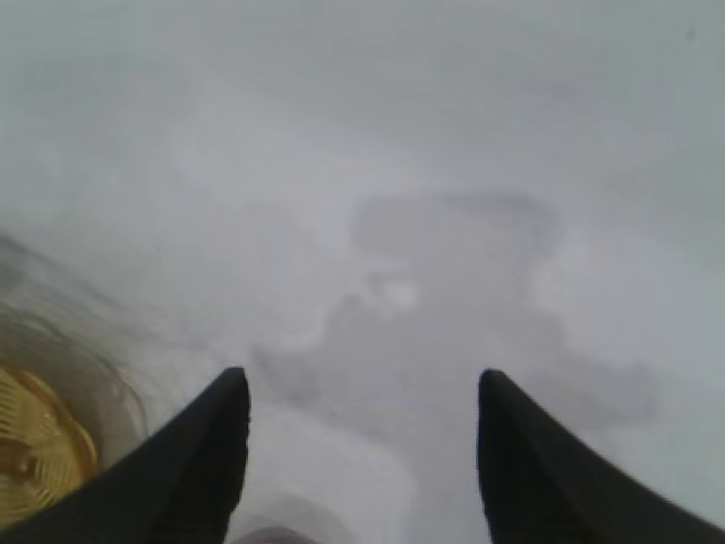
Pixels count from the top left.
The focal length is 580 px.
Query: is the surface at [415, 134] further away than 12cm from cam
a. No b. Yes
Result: b. Yes
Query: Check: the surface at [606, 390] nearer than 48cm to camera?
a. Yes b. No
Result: a. Yes
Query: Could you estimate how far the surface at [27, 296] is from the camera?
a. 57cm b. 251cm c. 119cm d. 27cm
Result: d. 27cm
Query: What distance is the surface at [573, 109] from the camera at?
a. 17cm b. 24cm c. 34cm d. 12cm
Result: b. 24cm
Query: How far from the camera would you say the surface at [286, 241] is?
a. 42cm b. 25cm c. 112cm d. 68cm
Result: b. 25cm
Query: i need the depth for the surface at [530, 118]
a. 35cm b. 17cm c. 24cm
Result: c. 24cm
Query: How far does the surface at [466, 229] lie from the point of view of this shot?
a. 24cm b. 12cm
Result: a. 24cm
